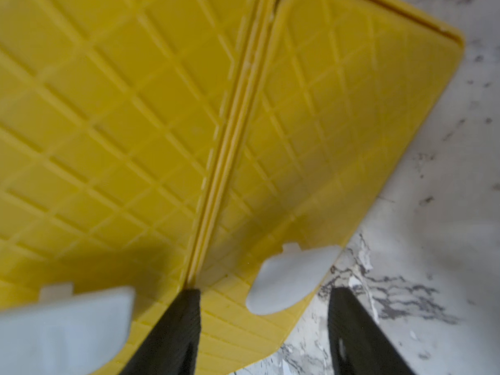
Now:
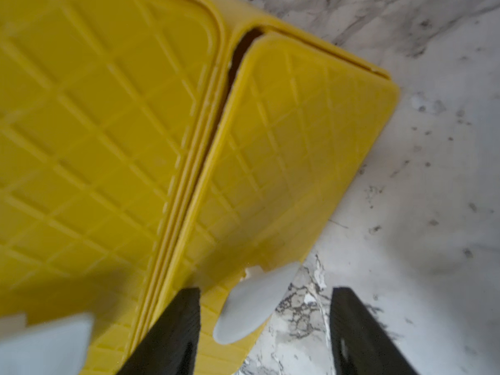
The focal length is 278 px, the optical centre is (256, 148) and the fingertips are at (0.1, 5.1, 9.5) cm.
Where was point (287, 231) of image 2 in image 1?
[327, 207]
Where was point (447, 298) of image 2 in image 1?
out of view
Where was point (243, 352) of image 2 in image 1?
[284, 333]
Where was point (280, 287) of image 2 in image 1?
[320, 269]
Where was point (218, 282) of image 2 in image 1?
[254, 255]
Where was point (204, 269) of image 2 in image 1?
[240, 240]
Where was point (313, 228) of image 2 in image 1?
[356, 206]
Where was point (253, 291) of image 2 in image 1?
[289, 268]
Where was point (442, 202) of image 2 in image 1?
out of view
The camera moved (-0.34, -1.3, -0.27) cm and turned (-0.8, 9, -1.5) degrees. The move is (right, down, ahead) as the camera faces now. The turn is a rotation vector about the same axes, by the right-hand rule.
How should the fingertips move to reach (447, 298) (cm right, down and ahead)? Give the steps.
In image 1: out of view, so can't triangulate
Depth ≈ 9.4 cm
Right of the camera ≈ 6.4 cm
Down from the camera ≈ 4.7 cm
Offset = (right, down, depth) - fingertips = (6.4, 4.7, 9.4) - (0.1, 5.1, 9.5) = (6.3, -0.4, -0.1) cm
If I closed now, would that point be between the fingertips? no
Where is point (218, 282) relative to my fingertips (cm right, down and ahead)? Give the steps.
In image 1: (254, 255)
Lens distortion: small
Corrected for the turn = (254, 255) rotated by (0.8, -9, 1.5) degrees = (207, 251)
Disparity in y = 251 - 282 = -31 px
Pixels from centre = 251 - 148 = 103 px
Depth = (focal length · move down - pixels from centre · move ahead) / disparity = (278 · (-1.3) - 103 · (-0.27)) / (-31) = (-361.4 - (-27.81)) / (-31) = -333.59 / (-31) = 10.8 cm
Right of the camera ≈ -1.5 cm
Down from the camera ≈ 4.8 cm
Offset = (right, down, depth) - fingertips = (-1.5, 4.8, 10.8) - (0.1, 5.1, 9.5) = (-1.6, -0.3, 1.3) cm
If I closed now, would that point be between the fingertips? maybe
